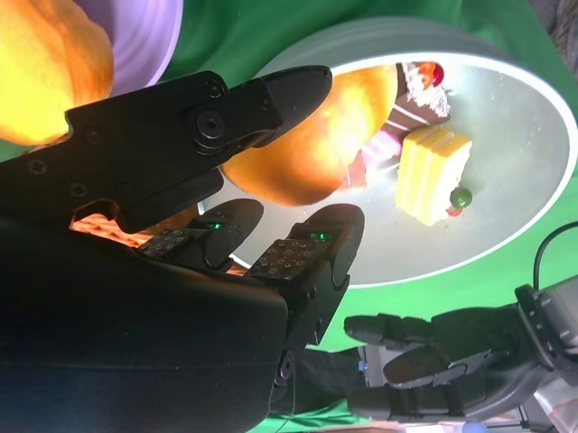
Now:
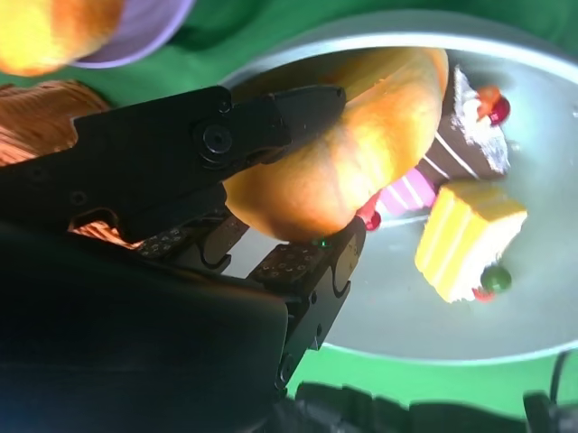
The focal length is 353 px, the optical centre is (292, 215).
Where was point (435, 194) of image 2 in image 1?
[400, 145]
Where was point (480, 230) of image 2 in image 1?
[441, 165]
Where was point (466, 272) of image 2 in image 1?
[438, 199]
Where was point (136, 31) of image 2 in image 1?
[124, 77]
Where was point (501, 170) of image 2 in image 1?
[446, 115]
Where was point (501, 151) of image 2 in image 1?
[442, 100]
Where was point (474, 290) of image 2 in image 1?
[447, 210]
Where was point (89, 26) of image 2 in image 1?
[98, 90]
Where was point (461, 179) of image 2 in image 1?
[418, 128]
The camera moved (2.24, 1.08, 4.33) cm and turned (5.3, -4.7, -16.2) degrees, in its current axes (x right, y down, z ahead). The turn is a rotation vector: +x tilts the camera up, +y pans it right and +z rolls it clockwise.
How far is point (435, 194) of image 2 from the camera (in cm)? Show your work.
Match in image 1: (400, 145)
Lens distortion: small
Corrected for the turn = (400, 145) rotated by (-5.3, 4.7, 16.2) degrees = (442, 214)
Shift in y = 214 - 194 = 20 px
Pixels from centre = 214 - 215 = -1 px
Depth = (focal length × move down - pixels from centre × move ahead) / shift = (353 × 1.08 - (-1) × 4.33) / 20 = (381.24 - (-4.33)) / 20 = 385.57 / 20 = 19.3 cm
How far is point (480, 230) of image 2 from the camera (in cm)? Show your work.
Match in image 1: (441, 165)
Lens distortion: small
Corrected for the turn = (441, 165) rotated by (-5.3, 4.7, 16.2) degrees = (479, 245)
Shift in y = 245 - 230 = 15 px
Pixels from centre = 245 - 215 = 30 px
Depth = (focal length × move down - pixels from centre × move ahead) / shift = (353 × 1.08 - 30 × 4.33) / 15 = (381.24 - 129.9) / 15 = 251.34 / 15 = 16.8 cm
